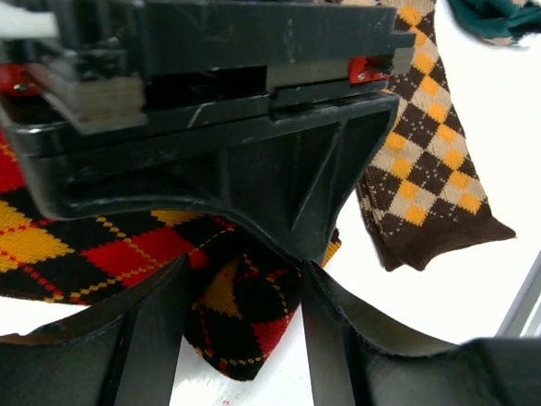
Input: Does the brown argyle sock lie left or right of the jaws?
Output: right
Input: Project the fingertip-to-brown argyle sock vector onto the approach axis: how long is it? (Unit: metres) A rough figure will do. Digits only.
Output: 0.06
